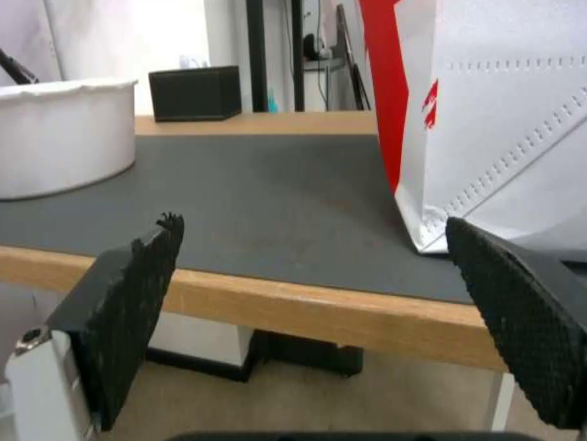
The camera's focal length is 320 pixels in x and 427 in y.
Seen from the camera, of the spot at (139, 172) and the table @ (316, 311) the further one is the spot at (139, 172).
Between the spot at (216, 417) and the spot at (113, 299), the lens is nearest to the spot at (113, 299).
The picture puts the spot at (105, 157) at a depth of 17 in.
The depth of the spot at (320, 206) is 13 in.
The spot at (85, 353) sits 3 in from the camera.
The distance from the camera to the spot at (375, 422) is 41 in.
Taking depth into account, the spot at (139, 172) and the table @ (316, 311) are 15 in apart.
